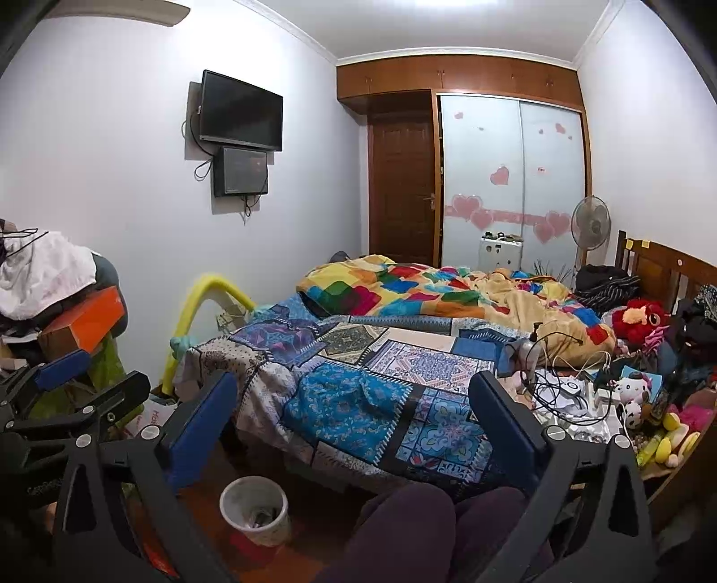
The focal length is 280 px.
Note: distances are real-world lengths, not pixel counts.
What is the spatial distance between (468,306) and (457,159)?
72.01 inches

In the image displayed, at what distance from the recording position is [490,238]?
1975mm

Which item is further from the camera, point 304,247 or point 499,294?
point 304,247

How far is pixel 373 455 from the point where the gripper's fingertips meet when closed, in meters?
0.491

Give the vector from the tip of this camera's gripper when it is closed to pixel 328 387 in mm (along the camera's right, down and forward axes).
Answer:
(-52, 172, 488)

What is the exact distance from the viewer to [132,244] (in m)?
0.927

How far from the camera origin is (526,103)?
65.77 inches

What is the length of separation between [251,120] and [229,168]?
35.8cm

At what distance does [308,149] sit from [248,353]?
6.414 feet

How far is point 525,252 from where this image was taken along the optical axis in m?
2.128

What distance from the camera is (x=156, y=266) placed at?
3.504 ft

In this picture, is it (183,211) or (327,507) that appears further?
(183,211)

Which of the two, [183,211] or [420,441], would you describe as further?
[183,211]

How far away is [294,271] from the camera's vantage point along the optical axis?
217.4 centimetres

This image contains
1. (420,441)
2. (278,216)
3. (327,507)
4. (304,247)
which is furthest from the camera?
(304,247)

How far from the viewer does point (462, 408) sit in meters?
0.509

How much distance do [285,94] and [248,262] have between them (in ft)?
4.330

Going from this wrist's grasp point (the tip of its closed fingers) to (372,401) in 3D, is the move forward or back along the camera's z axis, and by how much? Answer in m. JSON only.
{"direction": "forward", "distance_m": 0.448}

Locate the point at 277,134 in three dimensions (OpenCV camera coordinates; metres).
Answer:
(-0.481, -1.073, 1.564)

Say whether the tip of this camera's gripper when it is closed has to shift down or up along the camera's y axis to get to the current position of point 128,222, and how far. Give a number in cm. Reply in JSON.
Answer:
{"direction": "up", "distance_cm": 36.0}

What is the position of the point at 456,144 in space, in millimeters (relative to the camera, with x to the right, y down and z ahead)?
(952, -1367, 2084)

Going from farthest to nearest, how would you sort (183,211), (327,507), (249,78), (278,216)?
(278,216) → (249,78) → (183,211) → (327,507)

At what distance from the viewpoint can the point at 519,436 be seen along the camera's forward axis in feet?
0.264

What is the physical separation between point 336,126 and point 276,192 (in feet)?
4.021

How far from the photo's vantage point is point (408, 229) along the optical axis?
122.95 inches

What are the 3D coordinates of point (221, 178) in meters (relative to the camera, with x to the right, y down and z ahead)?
(-0.692, -0.637, 1.273)

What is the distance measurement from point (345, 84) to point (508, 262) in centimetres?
232.7
